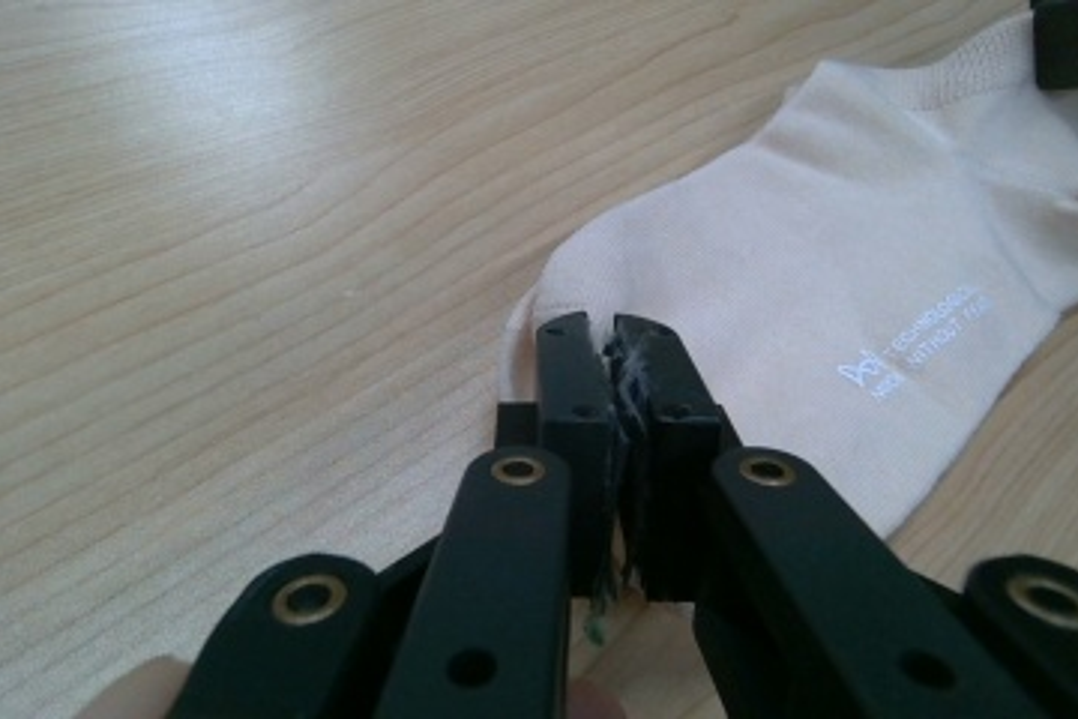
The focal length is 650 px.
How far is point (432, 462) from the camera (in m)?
0.125
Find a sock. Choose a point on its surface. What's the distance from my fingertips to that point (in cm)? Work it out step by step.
Where the fingertips would meet: pixel (591, 403), depth ≈ 11.4 cm
Sock: pixel (863, 262), depth ≈ 15.0 cm
Ahead = object depth − fingertip depth = 15.0 − 11.4 = 3.6 cm
Right of the fingertips ≈ 6.6 cm
Down from the fingertips ≈ -3.0 cm
Straight-line distance = √(ahead² + right² + down²) = √(3.6² + 6.6² + (-3.0)²) = 8.1 cm
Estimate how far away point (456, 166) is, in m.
0.167
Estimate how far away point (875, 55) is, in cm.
22.0
